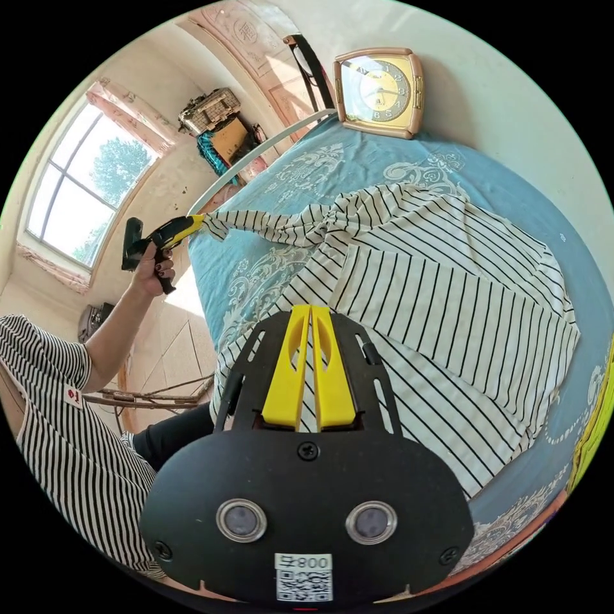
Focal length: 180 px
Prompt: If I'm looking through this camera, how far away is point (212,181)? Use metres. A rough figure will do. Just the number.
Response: 2.73

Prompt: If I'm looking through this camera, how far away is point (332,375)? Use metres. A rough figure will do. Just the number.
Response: 0.07

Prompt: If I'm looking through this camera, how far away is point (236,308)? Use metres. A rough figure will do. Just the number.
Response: 0.55

